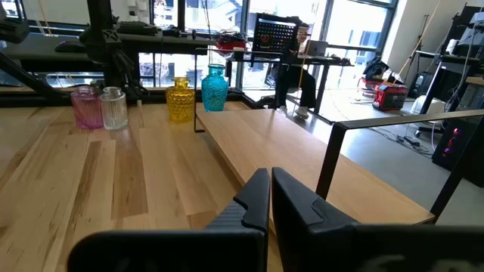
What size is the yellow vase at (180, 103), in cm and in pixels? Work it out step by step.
Real size ≈ 11.4 cm
Edges: (180, 77), (180, 122)
Size in the image = 122 - 77 = 45 px
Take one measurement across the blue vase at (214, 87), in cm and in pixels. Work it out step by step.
Real size ≈ 6.7 cm
Edges: (202, 88), (228, 86)
Size in the image = √((228 - 202)² + (88 - 86)²) = 26 px
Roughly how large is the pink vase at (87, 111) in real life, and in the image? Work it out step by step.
Real size ≈ 8.8 cm
Edges: (82, 86), (92, 128)
Size in the image = √((92 - 82)² + (128 - 86)²) = 43 px
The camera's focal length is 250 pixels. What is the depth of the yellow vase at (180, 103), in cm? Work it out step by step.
Depth = focal length × real size / size in the image = 250 × 11.4 / 45 = 63.3 cm
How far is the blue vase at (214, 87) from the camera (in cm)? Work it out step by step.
Depth = focal length × real size / size in the image = 250 × 6.7 / 26 = 64.4 cm
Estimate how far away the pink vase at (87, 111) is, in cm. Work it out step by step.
Depth = focal length × real size / size in the image = 250 × 8.8 / 43 = 51.2 cm
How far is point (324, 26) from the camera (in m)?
4.025
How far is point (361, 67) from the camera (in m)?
4.562
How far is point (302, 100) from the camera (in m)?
3.188
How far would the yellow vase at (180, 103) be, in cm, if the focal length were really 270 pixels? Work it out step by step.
Depth = focal length × real size / size in the image = 270 × 11.4 / 45 = 68.4 cm
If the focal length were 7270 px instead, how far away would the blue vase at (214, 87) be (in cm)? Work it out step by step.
Depth = focal length × real size / size in the image = 7270 × 6.7 / 26 = 1873.4 cm
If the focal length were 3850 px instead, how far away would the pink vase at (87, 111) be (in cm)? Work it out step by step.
Depth = focal length × real size / size in the image = 3850 × 8.8 / 43 = 787.9 cm
